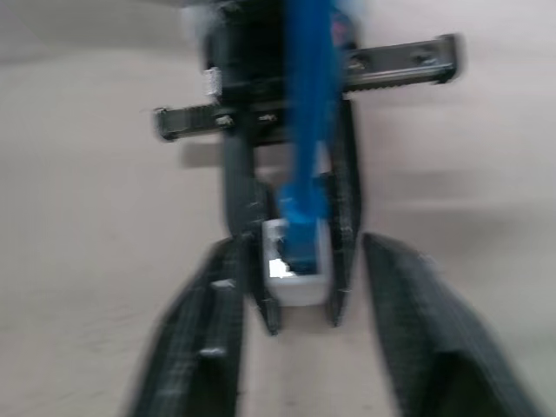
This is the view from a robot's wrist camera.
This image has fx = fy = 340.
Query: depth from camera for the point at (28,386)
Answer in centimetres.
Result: about 10.9 cm
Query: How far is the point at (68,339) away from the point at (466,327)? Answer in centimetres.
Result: about 11.9 cm
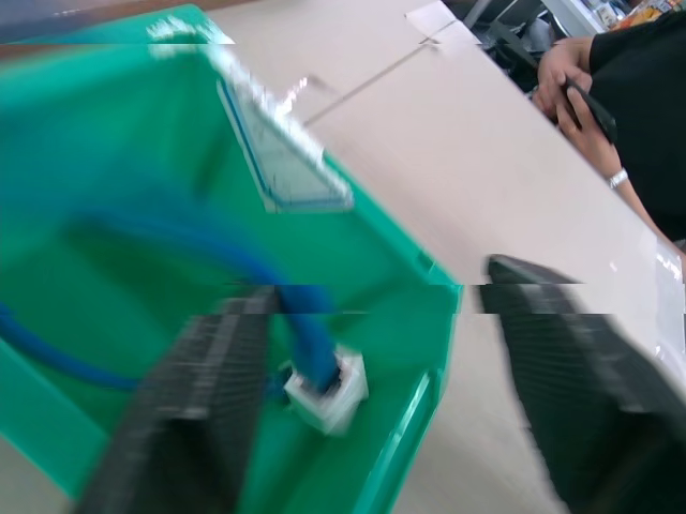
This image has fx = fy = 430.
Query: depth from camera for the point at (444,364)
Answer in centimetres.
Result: about 16.8 cm
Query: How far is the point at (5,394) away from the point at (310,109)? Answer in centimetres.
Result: about 25.6 cm
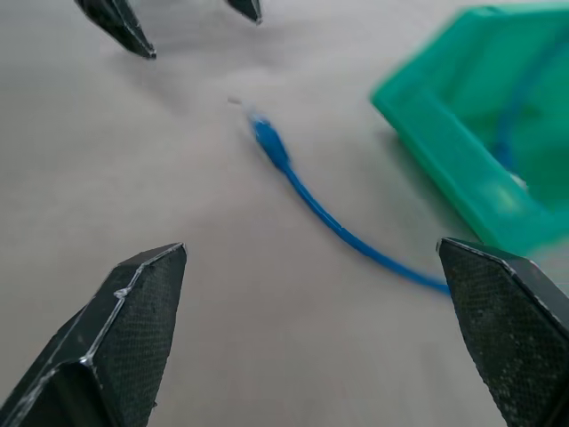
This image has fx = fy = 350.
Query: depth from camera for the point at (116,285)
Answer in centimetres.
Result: about 7.0 cm
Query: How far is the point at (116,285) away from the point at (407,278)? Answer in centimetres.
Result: about 13.6 cm
